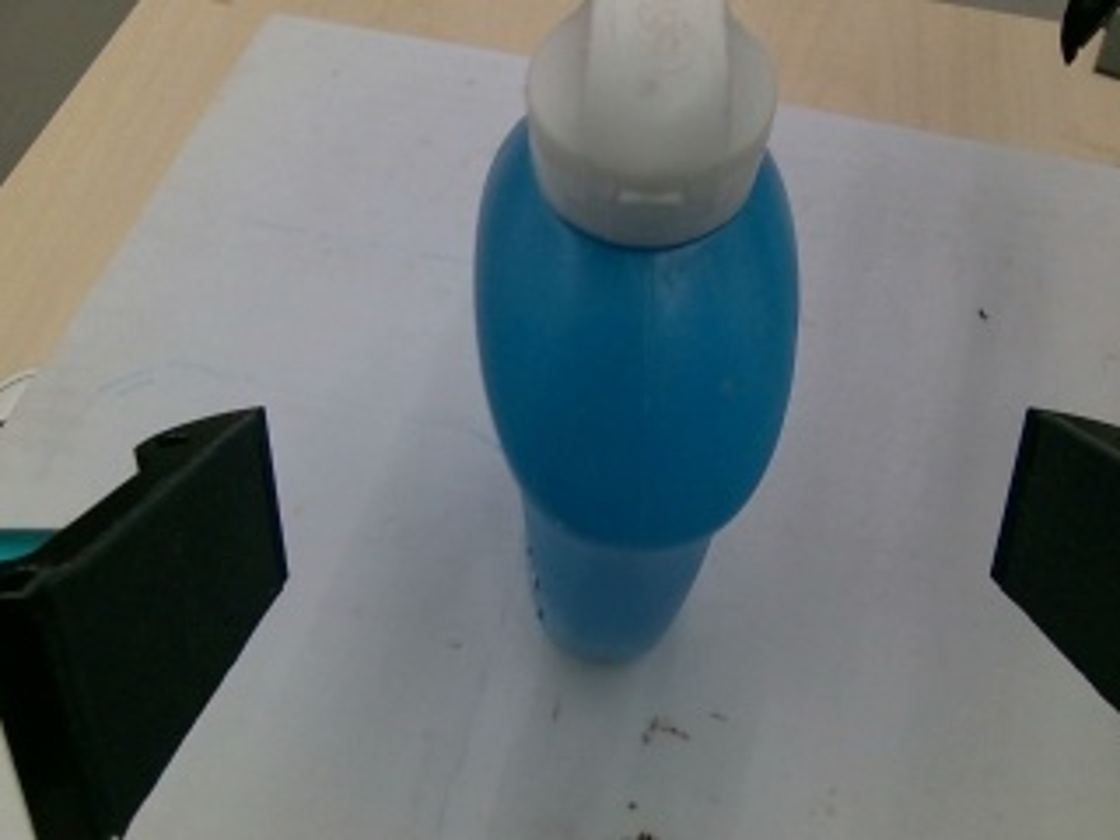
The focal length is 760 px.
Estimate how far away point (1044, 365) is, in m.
0.292
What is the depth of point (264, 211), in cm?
32.6
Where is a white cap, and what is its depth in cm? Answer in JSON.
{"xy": [649, 71], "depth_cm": 9.0}
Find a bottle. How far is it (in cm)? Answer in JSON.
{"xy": [635, 260], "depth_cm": 10.4}
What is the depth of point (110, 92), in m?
0.383
